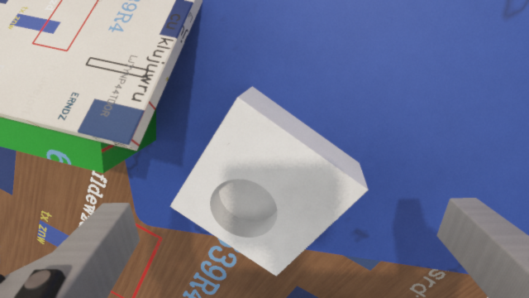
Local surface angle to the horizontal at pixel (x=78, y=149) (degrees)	0
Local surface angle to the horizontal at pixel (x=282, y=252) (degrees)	0
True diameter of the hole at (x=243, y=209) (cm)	3.3
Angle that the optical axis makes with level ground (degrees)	65
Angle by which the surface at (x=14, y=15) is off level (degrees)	43
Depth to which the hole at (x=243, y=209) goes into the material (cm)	1.3
